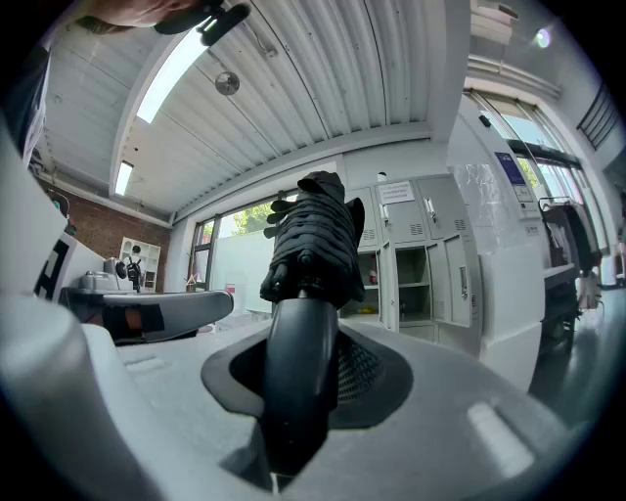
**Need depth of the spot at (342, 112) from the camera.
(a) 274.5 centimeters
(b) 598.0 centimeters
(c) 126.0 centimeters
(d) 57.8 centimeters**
c

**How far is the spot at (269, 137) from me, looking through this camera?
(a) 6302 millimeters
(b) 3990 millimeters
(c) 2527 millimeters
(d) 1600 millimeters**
d

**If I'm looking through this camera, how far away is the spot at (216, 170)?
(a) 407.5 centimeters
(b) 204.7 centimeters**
b

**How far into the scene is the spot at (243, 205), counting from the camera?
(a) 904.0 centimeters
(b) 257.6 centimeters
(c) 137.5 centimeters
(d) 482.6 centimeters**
b

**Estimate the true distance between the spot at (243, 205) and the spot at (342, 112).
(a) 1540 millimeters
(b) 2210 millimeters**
b

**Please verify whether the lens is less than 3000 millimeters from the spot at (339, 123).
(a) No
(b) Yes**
b

